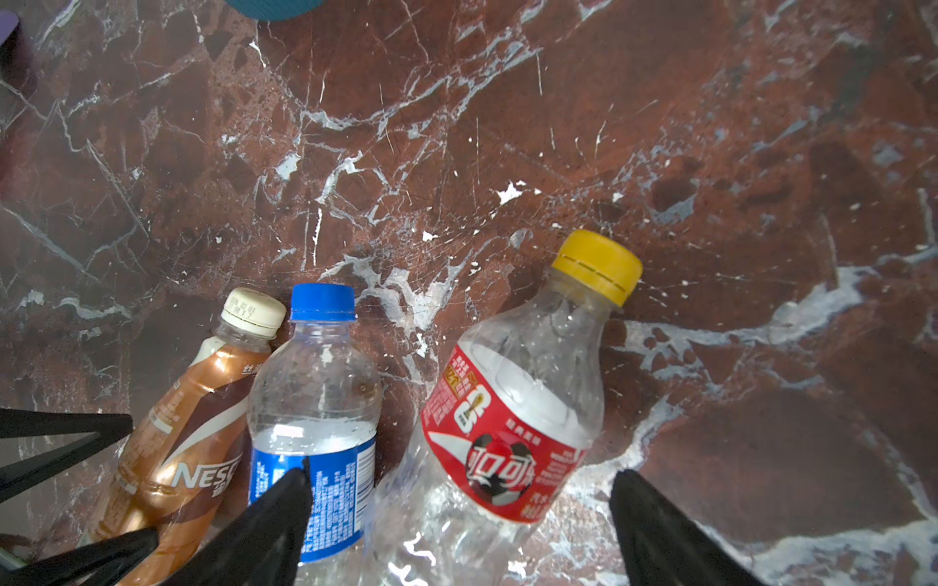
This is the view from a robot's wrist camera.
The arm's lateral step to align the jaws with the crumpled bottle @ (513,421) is 0.02 meters to the right.
